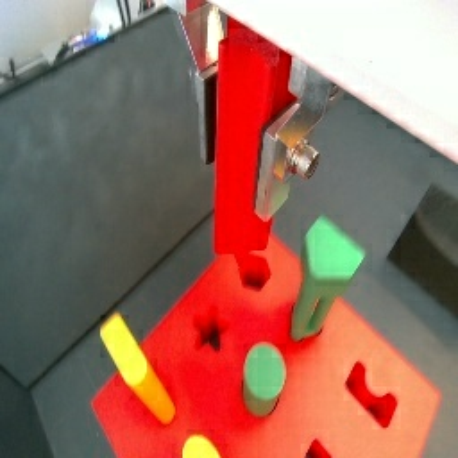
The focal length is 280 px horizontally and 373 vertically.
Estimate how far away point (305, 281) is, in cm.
21.9
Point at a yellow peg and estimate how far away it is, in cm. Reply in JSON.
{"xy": [133, 365], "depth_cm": 17.5}
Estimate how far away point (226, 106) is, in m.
0.132
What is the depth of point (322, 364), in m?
0.269
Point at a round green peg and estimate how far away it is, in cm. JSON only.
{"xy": [265, 369], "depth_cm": 22.1}
